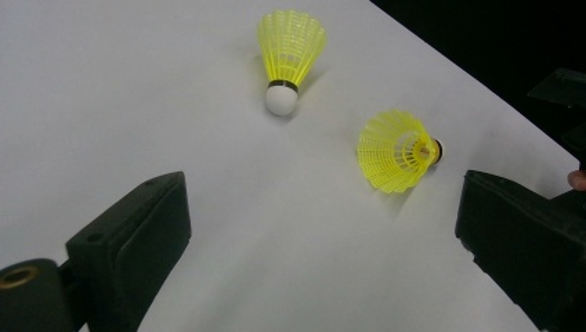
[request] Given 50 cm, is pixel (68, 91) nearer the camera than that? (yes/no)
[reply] Yes.
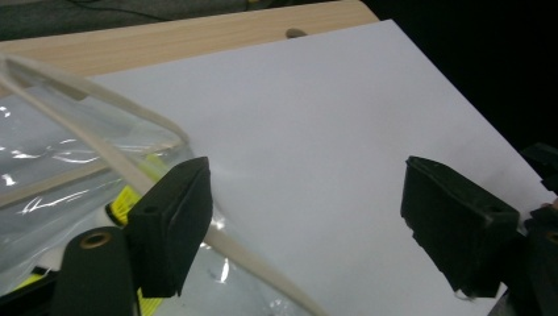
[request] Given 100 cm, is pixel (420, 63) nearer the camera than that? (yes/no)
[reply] Yes.
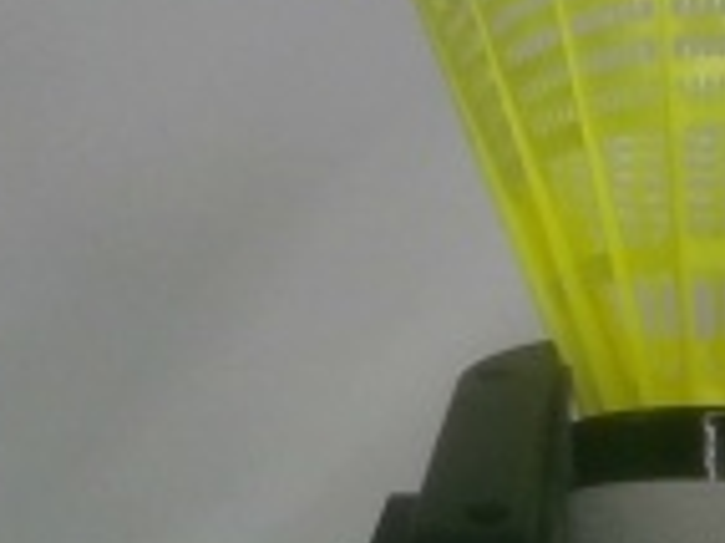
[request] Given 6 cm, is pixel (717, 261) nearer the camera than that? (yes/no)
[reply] No.
